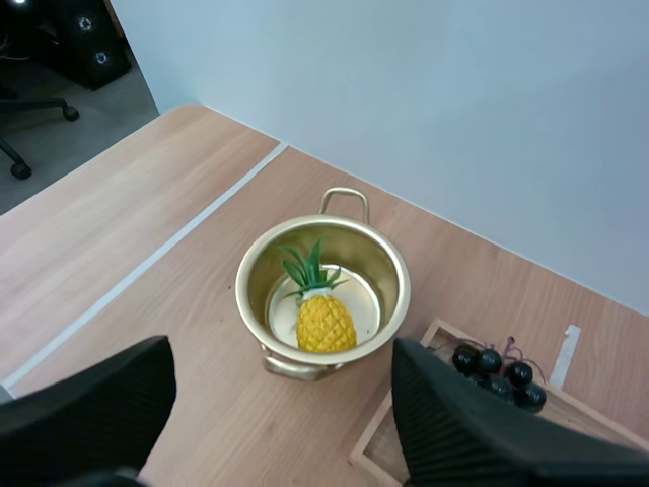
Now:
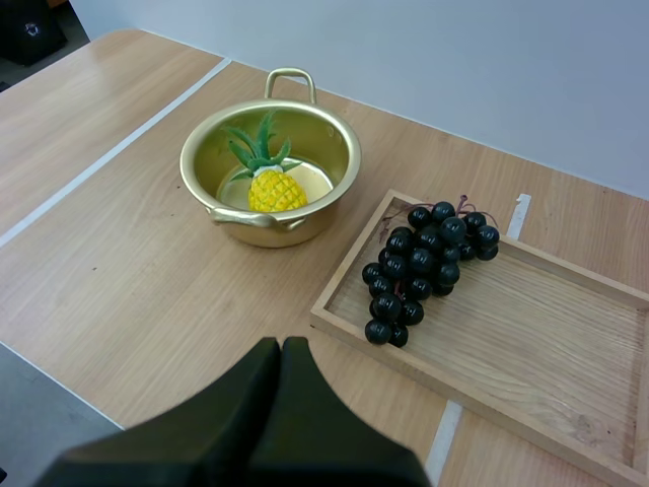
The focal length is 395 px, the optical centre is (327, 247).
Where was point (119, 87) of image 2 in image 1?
[180, 169]
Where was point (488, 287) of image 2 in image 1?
hidden
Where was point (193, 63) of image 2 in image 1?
[250, 146]
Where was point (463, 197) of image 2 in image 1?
[511, 338]
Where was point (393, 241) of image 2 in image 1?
hidden
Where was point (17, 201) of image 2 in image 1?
[82, 290]
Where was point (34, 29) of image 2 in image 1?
[103, 58]
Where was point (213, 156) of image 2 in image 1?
[265, 269]
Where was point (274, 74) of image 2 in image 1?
[330, 192]
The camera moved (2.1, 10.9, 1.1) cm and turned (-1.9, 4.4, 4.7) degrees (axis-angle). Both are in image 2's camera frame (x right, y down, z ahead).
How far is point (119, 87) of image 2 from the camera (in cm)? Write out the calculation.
Match in image 1: (180, 169)
Lens distortion: small
Without the rotation = (180, 169) rotated by (1.9, -4.4, -4.7) degrees = (136, 167)
Disparity in y = 167 - 87 = 80 px
Pixels from centre = 167 - 247 = -80 px
Depth = (focal length * move down - pixels from centre * move ahead) / disparity = (395 * 10.9 - (-80) * 1.1) / 80 = (4305.5 - (-88)) / 80 = 4393.5 / 80 = 54.9 cm
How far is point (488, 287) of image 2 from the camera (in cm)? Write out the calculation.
Match in image 1: hidden, so can't triangulate
Depth by eye: about 35.5 cm
